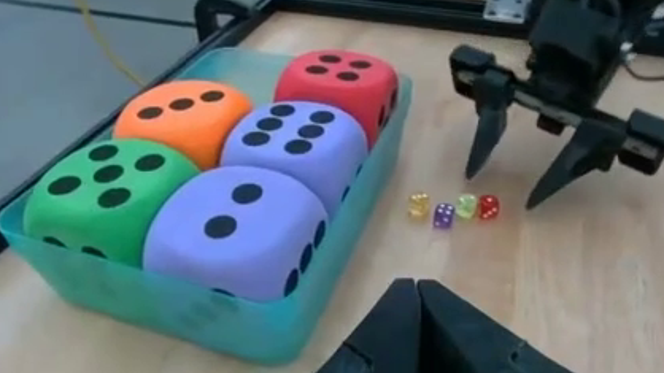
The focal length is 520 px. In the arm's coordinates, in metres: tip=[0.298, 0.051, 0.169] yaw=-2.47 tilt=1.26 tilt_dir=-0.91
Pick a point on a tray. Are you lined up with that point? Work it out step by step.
Tray: at (188, 311)
Spot straight below the gripper: below the picture
Error right in the picture ≈ -0.101 m
Error up in the picture ≈ 0.103 m
Picture right, in the arm's axes = (cos(yaw), sin(yaw)) = (cos(-2.47), sin(-2.47)) = (-0.783, -0.622)
Picture up, in the arm's axes = (-sin(yaw), cos(yaw)) = (0.622, -0.783)
Move = error right · picture right + error up · picture up = -0.101 · (-0.783, -0.622) + 0.103 · (0.622, -0.783) = (0.143, -0.018) m
Goal = tip + move = (0.298, 0.051) + (0.143, -0.018) = (0.441, 0.033) m
Distance to move = √(0.143² + (-0.018)²) = 0.144 m
Lined up (within 0.02 m)? 0.144 ≥ 0.02, so no
